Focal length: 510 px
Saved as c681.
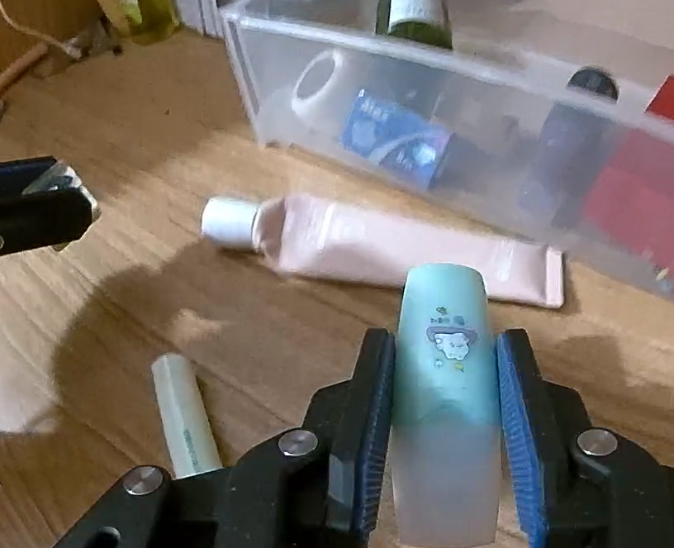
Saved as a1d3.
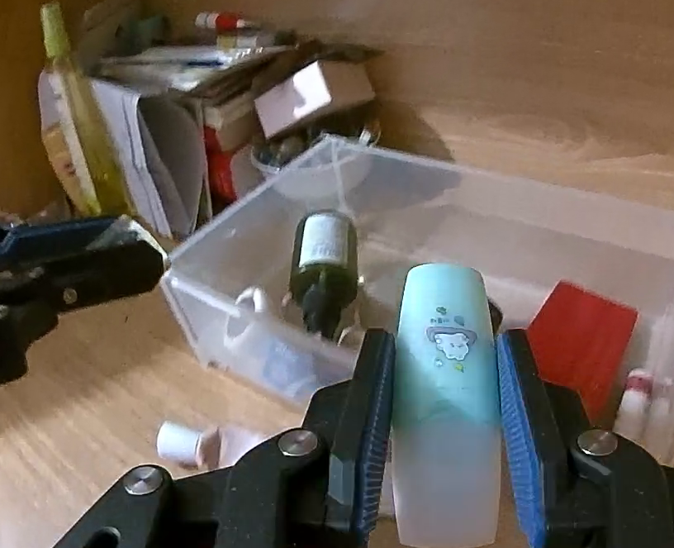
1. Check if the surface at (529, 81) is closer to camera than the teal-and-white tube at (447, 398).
No
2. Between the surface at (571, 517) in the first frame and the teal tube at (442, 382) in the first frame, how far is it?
0.049 meters
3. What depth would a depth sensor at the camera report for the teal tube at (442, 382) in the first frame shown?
0.109 meters
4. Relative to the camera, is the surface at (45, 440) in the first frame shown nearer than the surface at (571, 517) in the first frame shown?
No
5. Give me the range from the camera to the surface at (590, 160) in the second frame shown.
0.350 meters
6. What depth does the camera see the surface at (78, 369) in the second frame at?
0.329 meters
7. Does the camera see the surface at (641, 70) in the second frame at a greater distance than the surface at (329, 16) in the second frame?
No
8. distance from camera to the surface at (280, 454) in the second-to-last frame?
0.080 meters
